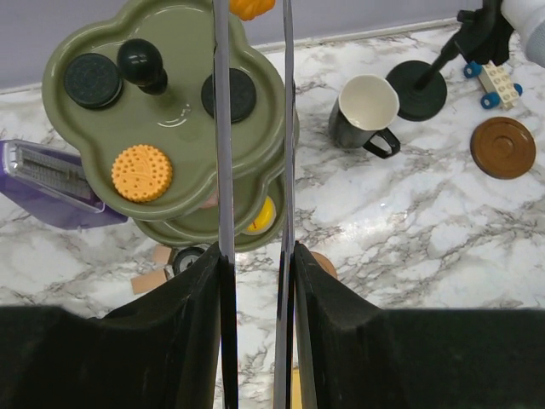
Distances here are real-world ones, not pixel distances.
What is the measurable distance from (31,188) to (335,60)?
49.7 centimetres

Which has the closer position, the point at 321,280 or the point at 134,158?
the point at 321,280

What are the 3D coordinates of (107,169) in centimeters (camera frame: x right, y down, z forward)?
(-13.9, -3.2, 27.7)

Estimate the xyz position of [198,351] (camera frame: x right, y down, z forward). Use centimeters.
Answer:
(-2.2, 4.1, 9.5)

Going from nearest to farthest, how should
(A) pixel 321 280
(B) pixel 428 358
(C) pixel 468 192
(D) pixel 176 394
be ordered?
(B) pixel 428 358
(D) pixel 176 394
(A) pixel 321 280
(C) pixel 468 192

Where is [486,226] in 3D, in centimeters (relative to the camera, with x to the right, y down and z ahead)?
(35.0, 2.9, 54.6)

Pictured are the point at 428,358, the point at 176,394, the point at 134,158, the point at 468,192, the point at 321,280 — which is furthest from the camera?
the point at 468,192

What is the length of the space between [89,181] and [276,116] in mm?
161

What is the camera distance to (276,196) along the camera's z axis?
0.52 m

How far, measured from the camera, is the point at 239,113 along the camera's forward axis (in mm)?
276

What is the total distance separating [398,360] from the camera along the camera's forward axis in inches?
1.44

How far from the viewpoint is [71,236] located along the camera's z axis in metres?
0.51

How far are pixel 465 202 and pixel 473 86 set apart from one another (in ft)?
0.70

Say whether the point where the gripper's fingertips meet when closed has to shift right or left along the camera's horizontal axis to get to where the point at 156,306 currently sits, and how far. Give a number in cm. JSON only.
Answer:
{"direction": "left", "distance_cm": 2.2}

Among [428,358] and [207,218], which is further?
[207,218]

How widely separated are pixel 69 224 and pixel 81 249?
1.79 inches

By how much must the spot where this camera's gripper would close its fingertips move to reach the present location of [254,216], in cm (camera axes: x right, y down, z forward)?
(-1.7, -1.0, 23.3)

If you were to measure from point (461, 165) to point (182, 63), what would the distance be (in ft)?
1.60

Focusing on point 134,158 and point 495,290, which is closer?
point 134,158

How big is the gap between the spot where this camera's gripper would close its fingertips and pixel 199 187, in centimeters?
13.9

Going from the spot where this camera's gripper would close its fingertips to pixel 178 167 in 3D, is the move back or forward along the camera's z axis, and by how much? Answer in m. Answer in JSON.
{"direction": "forward", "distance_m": 0.132}

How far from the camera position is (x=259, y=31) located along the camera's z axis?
55.1 cm

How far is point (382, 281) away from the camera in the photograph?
0.52 metres

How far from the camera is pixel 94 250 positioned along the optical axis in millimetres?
508

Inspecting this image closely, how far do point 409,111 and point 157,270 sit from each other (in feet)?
1.58

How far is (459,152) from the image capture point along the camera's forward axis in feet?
1.86

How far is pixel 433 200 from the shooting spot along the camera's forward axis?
54.9 cm
